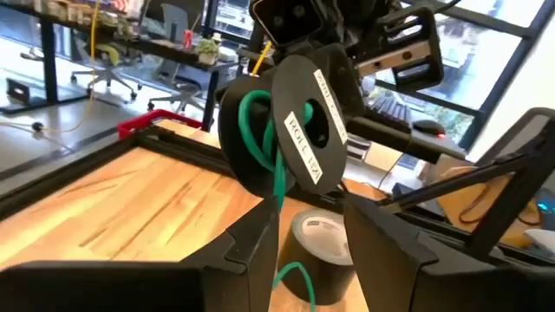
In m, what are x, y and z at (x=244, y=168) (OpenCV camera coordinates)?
(-0.017, 0.005, 0.132)

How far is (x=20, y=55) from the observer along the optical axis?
121.66 inches

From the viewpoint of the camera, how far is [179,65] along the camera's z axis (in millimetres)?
2938

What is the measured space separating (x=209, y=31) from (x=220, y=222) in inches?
129.12

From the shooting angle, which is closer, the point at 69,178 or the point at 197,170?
the point at 69,178

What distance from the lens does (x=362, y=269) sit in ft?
0.279

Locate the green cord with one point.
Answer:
(279, 180)

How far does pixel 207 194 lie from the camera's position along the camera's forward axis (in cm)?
50.6

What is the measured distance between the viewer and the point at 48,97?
97.54 inches

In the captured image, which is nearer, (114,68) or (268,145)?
(268,145)

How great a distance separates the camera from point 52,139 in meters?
1.996

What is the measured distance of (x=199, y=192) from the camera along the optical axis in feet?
1.652

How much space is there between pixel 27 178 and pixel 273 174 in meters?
2.056

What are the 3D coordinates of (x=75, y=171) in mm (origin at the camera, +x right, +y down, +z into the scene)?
(-326, 20, 443)

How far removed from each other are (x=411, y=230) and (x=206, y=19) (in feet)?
11.855

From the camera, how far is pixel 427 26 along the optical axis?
18.0 cm

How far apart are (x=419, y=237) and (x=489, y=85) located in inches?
155.13

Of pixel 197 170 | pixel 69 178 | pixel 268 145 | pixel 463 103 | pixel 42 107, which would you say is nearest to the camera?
pixel 268 145
